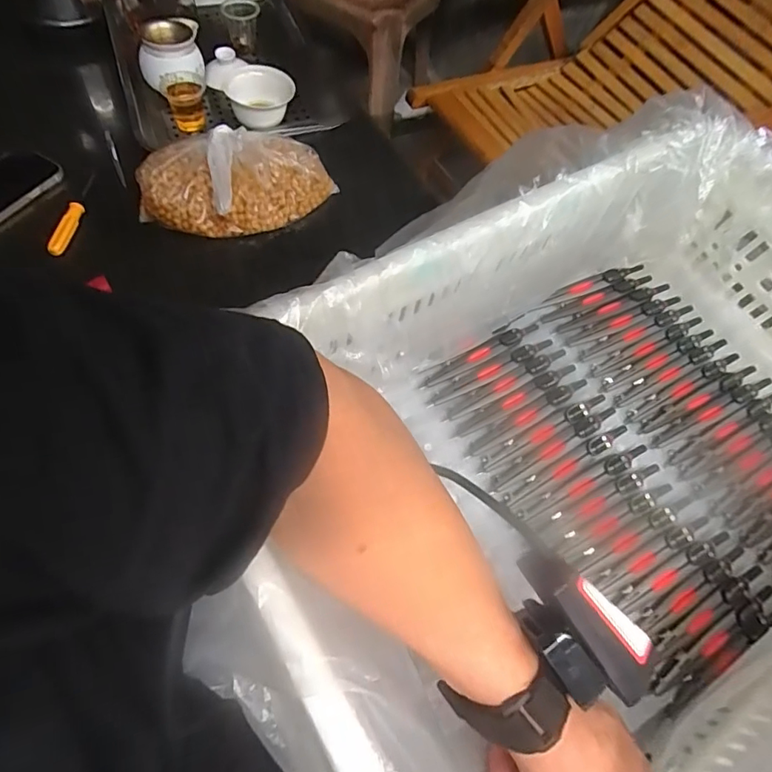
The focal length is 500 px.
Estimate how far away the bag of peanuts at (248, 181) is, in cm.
56.9
